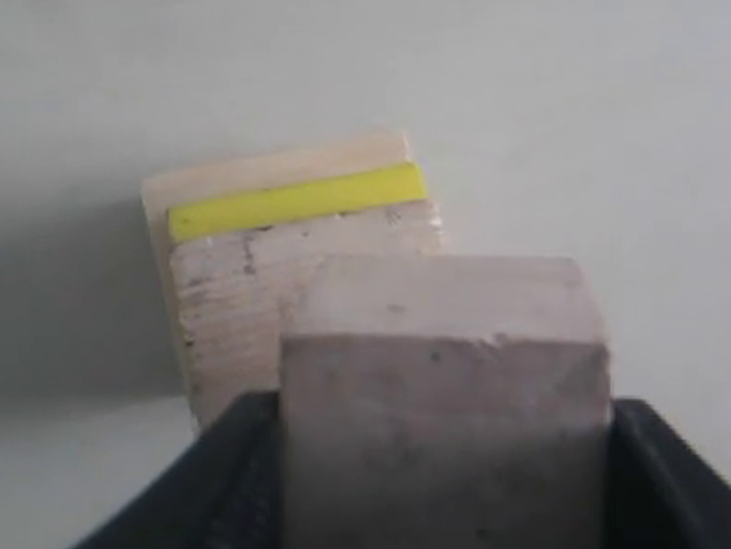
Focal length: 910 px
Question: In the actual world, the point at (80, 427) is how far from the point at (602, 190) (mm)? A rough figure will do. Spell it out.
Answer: Two hundred twenty-one millimetres.

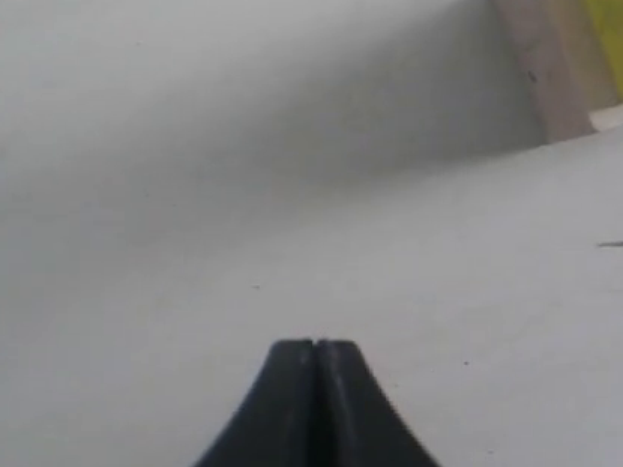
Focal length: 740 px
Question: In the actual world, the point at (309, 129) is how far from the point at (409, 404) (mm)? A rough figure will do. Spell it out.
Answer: One hundred thirty-seven millimetres.

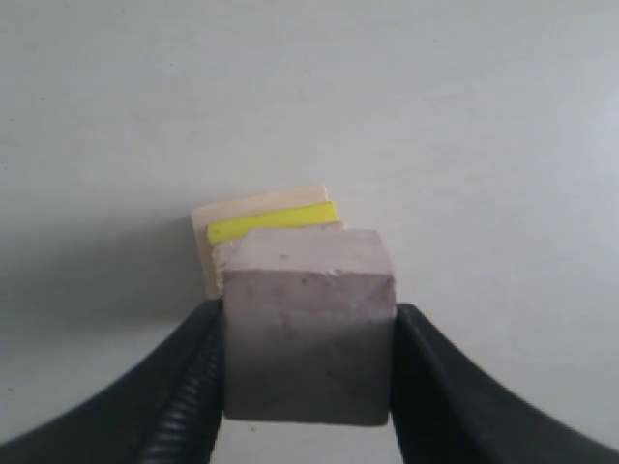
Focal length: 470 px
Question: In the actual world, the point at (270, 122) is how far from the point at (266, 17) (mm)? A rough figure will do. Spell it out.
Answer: Eighty millimetres.

